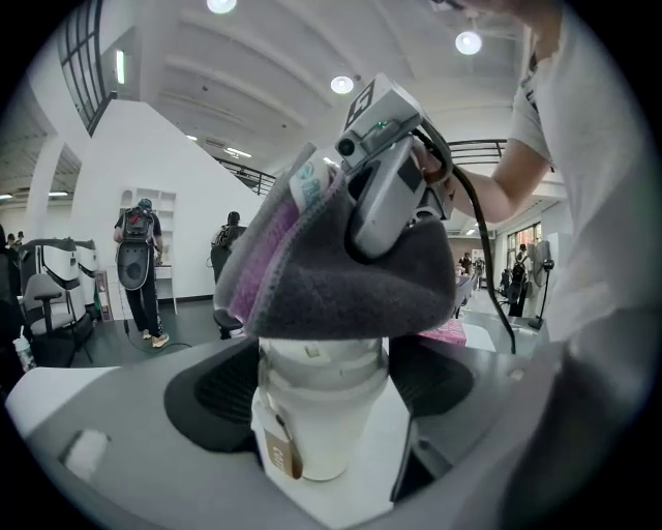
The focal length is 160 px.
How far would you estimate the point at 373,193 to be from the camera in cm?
9.8

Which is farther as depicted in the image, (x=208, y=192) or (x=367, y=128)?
(x=208, y=192)

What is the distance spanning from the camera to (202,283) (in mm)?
2450

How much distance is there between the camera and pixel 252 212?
3.187 meters

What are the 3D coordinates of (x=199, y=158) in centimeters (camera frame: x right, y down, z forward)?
(-233.8, -188.8, 207.1)

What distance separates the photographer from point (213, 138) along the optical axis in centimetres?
460.2

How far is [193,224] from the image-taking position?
86.52 inches

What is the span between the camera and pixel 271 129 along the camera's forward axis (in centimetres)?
492.5

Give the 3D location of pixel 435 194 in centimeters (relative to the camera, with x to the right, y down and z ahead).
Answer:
(11.4, -7.1, 13.6)

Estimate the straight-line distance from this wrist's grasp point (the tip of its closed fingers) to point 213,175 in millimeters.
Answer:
3544

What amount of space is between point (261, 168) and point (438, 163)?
8914 millimetres

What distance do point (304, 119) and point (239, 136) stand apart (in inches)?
110.83

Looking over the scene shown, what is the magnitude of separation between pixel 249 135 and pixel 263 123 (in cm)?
81.9

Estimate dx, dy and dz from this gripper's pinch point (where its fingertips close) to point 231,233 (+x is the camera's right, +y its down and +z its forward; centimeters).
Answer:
(-63.2, -23.8, 81.3)

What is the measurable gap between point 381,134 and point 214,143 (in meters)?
8.393

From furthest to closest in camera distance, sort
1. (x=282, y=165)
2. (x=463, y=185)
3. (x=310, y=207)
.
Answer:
(x=282, y=165) > (x=463, y=185) > (x=310, y=207)

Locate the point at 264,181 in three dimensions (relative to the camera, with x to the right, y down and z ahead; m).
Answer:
(-2.249, -2.893, 5.073)

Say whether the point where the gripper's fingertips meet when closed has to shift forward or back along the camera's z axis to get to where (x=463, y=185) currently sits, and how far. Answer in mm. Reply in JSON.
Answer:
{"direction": "forward", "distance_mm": 42}

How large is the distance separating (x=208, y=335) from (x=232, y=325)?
1476 millimetres

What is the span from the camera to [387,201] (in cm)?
9.6

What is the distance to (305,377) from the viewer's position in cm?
4.7

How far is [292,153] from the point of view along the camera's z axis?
601.5 centimetres

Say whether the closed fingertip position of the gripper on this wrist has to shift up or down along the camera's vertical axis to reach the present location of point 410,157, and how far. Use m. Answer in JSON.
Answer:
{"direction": "up", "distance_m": 0.137}

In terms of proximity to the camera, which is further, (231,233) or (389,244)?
(231,233)

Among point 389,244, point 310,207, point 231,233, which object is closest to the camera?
point 310,207

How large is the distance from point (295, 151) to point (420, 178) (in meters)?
7.596

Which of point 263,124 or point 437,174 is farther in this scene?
point 263,124
